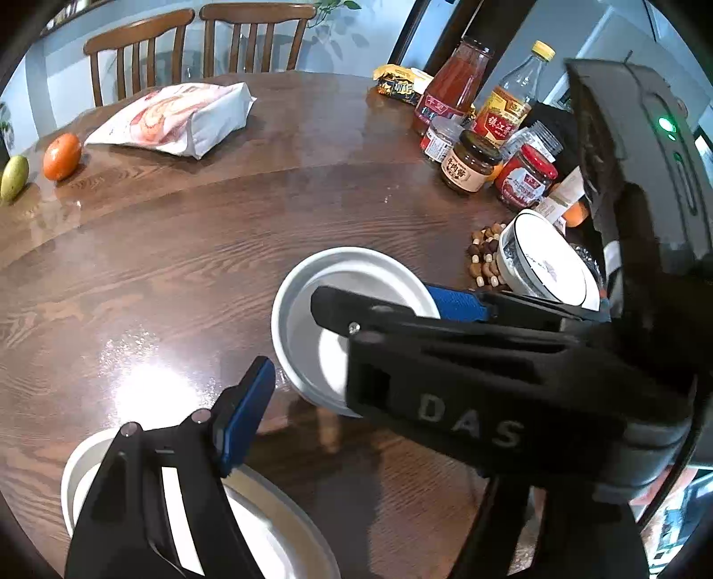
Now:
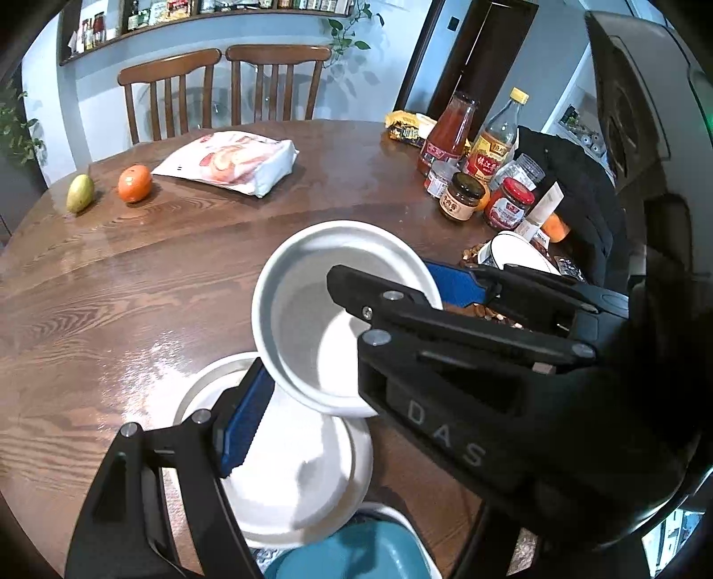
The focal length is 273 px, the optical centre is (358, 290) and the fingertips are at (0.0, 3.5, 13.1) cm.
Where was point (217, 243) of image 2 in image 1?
[140, 224]
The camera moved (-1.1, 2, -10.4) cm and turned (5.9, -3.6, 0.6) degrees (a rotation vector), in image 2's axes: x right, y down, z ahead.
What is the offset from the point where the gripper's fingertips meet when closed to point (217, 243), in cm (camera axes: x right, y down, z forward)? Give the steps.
In image 1: (140, 224)
Lens distortion: too large to triangulate
Depth by eye ≈ 28.8 cm
Right of the camera ≈ -16.5 cm
Down from the camera ≈ -5.5 cm
Offset = (right, down, depth) − fingertips = (-16.5, -5.5, 28.8) − (0.0, 3.5, 13.1) = (-16.5, -9.0, 15.7) cm
Is that point where the fingertips would close? no
